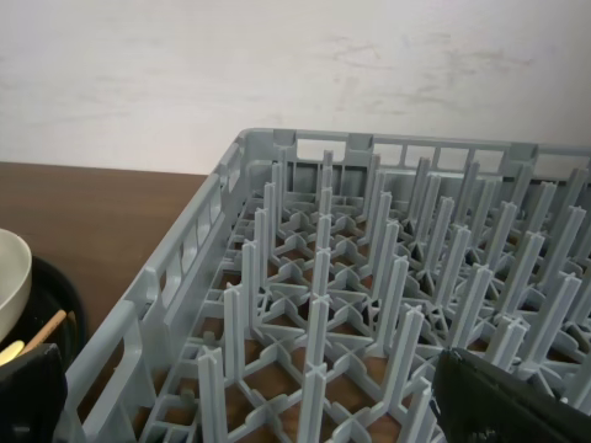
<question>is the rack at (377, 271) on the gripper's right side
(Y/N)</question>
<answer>Y</answer>
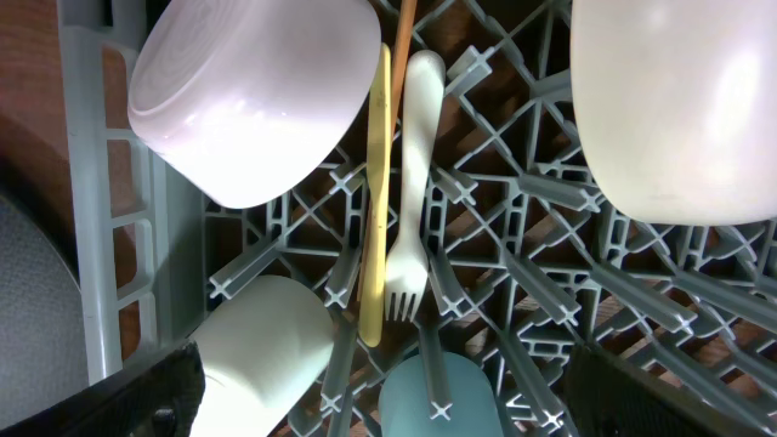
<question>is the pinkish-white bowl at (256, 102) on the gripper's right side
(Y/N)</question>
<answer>N</answer>
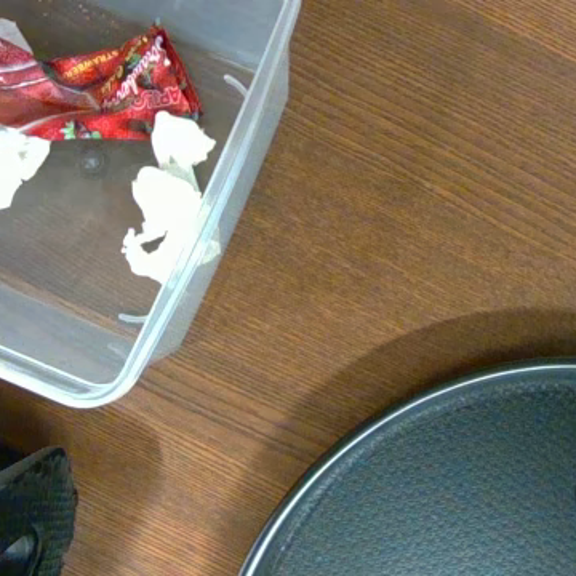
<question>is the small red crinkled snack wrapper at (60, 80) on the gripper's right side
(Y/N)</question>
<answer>N</answer>
